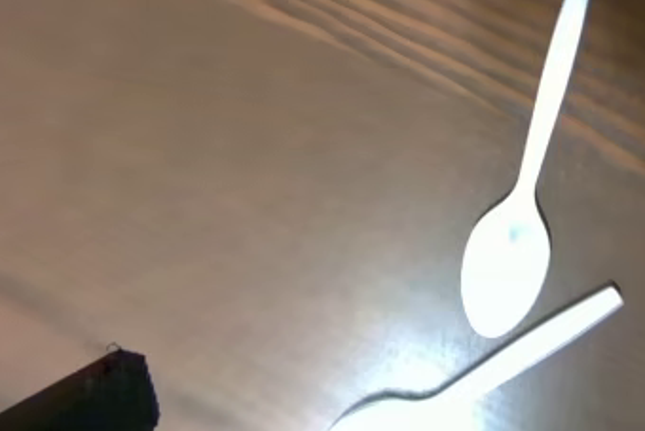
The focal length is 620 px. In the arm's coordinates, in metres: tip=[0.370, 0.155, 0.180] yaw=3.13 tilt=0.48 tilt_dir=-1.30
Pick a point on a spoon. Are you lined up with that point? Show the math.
Spoon: at (505, 264)
Where the gripper would land: (471, 244)
Error right in the image ~ 0.015 m
Error up in the image ~ -0.010 m
Image right, in the arm's axes = (cos(yaw), sin(yaw)) = (cos(3.13), sin(3.13)) = (-1.000, 0.012)
Image up, in the arm's axes = (-sin(yaw), cos(yaw)) = (-0.012, -1.000)
Move = error right * image right + error up * image up = 0.015 * (-1.000, 0.012) + (-0.010) * (-0.012, -1.000) = (-0.015, 0.010) m
New position = tip + move = (0.370, 0.155) + (-0.015, 0.010) = (0.355, 0.165) m
Distance to move = sqrt((-0.015)**2 + 0.010**2) = 0.018 m
Lined up (within 0.02 m)? 0.018 < 0.02, so yes
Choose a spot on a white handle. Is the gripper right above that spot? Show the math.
White handle: at (568, 31)
Where the gripper would land: (471, 244)
Error right in the image ~ 0.042 m
Error up in the image ~ 0.096 m
Image right, in the arm's axes = (cos(yaw), sin(yaw)) = (cos(3.13), sin(3.13)) = (-1.000, 0.012)
Image up, in the arm's axes = (-sin(yaw), cos(yaw)) = (-0.012, -1.000)
Move = error right * image right + error up * image up = 0.042 * (-1.000, 0.012) + 0.096 * (-0.012, -1.000) = (-0.043, -0.095) m
New position = tip + move = (0.370, 0.155) + (-0.043, -0.095) = (0.327, 0.060) m
Distance to move = sqrt((-0.043)**2 + (-0.095)**2) = 0.104 m
Lined up (within 0.02 m)? 0.104 >= 0.02, so no
